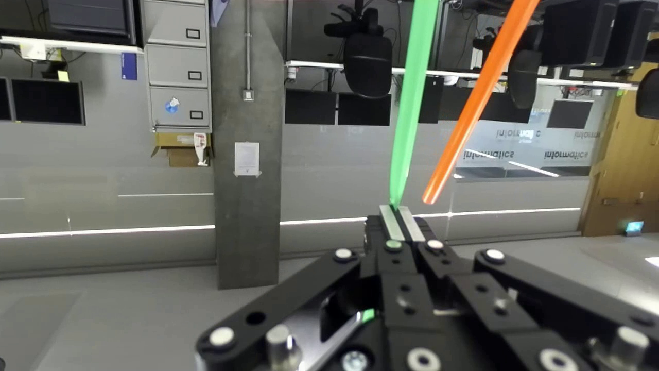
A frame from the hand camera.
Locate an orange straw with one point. [478, 98]
